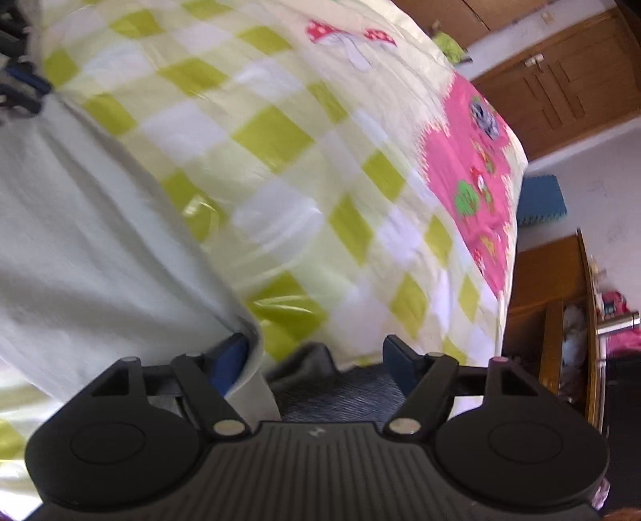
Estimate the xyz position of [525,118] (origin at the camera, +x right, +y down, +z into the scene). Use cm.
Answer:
(172.3, -123.0, 178.5)

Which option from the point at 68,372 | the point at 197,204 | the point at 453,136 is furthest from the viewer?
the point at 453,136

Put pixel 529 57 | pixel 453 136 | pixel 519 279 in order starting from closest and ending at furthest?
pixel 453 136 < pixel 519 279 < pixel 529 57

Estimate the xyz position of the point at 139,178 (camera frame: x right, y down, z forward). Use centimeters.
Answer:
(-12.3, -6.3, 17.8)

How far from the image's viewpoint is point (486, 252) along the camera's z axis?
476 millimetres

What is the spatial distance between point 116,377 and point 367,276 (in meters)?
0.23

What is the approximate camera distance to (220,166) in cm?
21.7

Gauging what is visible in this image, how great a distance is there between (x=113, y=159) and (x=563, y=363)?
111.8 cm

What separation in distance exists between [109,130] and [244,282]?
0.16 m

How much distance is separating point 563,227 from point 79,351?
2209mm

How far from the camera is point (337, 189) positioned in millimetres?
272

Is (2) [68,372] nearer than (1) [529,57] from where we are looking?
Yes

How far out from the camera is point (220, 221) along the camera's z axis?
0.21 m

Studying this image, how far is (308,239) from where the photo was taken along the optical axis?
23.7cm

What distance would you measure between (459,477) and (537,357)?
3.471 feet

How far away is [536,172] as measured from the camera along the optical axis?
1.98 meters

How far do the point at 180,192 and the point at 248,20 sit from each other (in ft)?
0.91

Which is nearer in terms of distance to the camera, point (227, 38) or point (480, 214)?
point (227, 38)

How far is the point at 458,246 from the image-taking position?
1.322 ft

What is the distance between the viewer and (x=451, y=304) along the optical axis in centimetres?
36.4

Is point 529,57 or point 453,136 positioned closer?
point 453,136

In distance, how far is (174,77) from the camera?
215mm

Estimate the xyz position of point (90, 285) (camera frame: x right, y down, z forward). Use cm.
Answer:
(-13.9, 1.1, 14.7)
